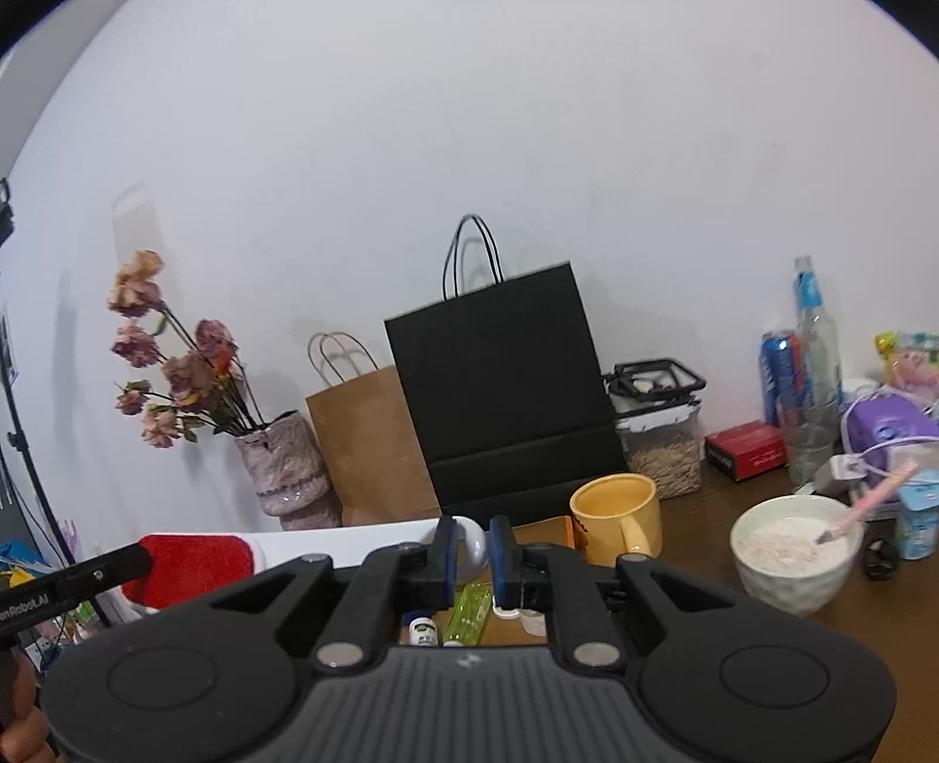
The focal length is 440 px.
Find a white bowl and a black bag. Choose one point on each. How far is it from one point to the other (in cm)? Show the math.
White bowl: pixel (797, 594), depth: about 24.2 cm
Black bag: pixel (506, 398), depth: about 54.0 cm
Difference across the image: about 25.6 cm
Depth difference = 54.0 - 24.2 = 29.8 cm
Straight-line distance = sqrt(difference across the image^2 + depth difference^2) = sqrt(25.6^2 + 29.8^2) = 39.3 cm
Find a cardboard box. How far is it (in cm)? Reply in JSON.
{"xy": [751, 449], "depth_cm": 49.0}
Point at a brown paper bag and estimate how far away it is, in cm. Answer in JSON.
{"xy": [363, 425], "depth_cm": 65.7}
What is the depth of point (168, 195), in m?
0.69
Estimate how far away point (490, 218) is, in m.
0.58
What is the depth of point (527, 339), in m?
0.51
